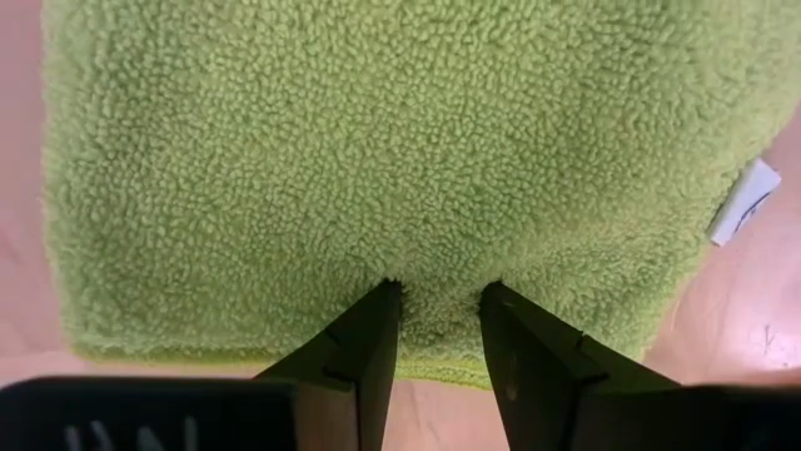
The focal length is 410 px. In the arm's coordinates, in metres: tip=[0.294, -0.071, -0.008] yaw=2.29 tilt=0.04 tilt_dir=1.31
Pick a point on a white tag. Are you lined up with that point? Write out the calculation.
White tag: pixel (744, 199)
Going straight down, the gripper lands at: (441, 299)
Error right in the picture: about 0.077 m
Error up in the picture: about 0.027 m
Picture right, in the arm's axes = (cos(yaw), sin(yaw)) = (cos(2.29), sin(2.29)) = (-0.659, 0.752)
Picture up, in the arm's axes = (-sin(yaw), cos(yaw)) = (-0.752, -0.659)
Move = error right * picture right + error up * picture up = 0.077 * (-0.659, 0.752) + 0.027 * (-0.752, -0.659) = (-0.071, 0.040) m
Target = tip + move = (0.294, -0.071) + (-0.071, 0.040) = (0.223, -0.031) m
Distance to move = sqrt((-0.071)^2 + 0.040^2) = 0.081 m
Lined up (within 0.02 m)? 0.081 >= 0.02, so no
